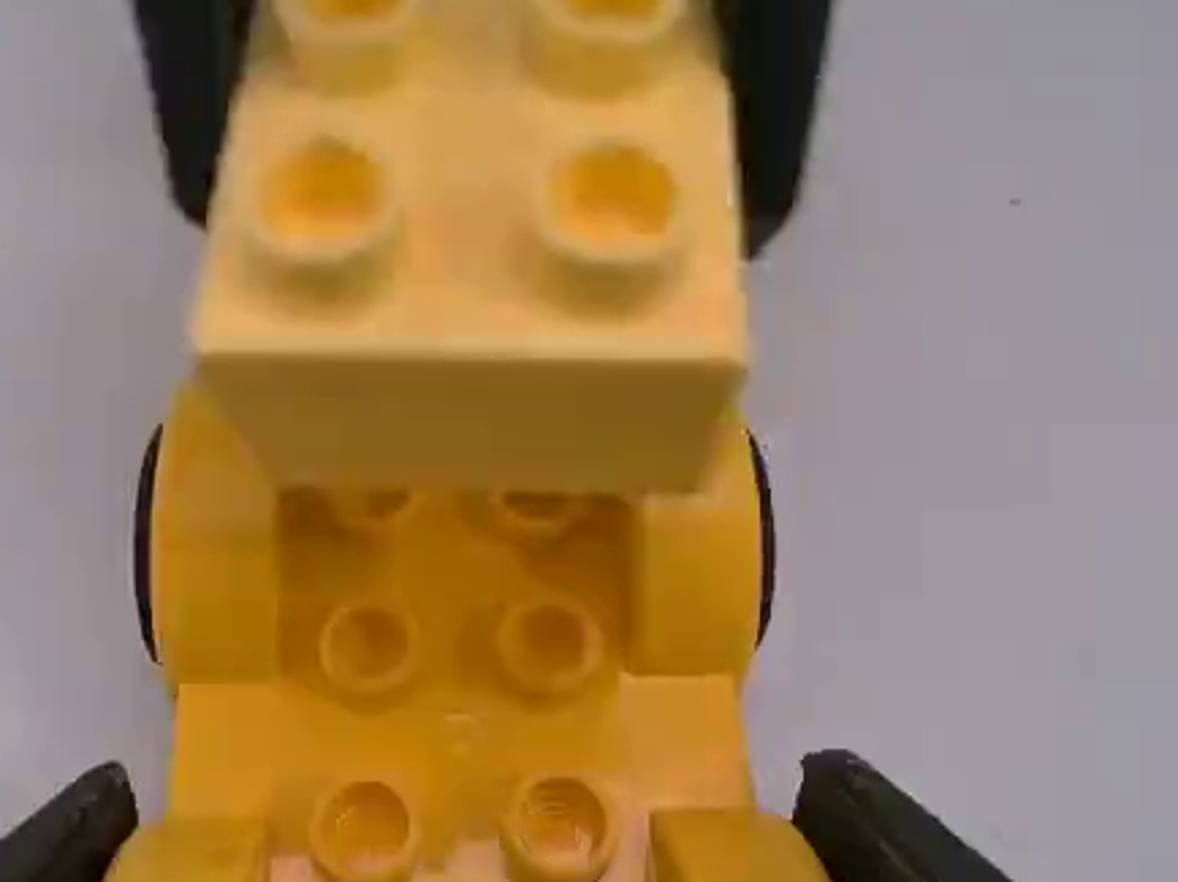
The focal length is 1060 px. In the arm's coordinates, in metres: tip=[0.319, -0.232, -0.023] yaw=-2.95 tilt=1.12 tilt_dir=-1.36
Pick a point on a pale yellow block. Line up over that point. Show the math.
Pale yellow block: pixel (473, 259)
Where the gripper would land: (473, 818)
Error right in the image ≈ 0.003 m
Error up in the image ≈ 0.017 m
Image right, in the arm's axes = (cos(yaw), sin(yaw)) = (cos(-2.95), sin(-2.95)) = (-0.982, -0.190)
Image up, in the arm's axes = (-sin(yaw), cos(yaw)) = (0.190, -0.982)
Move = error right * image right + error up * image up = 0.003 * (-0.982, -0.190) + 0.017 * (0.190, -0.982) = (0.000, -0.017) m
New position = tip + move = (0.319, -0.232) + (0.000, -0.017) = (0.319, -0.249) m
Length of the move = sqrt(0.000^2 + (-0.017)^2) = 0.017 m
Lined up before moving (within 0.02 m)? 0.017 < 0.02, so yes
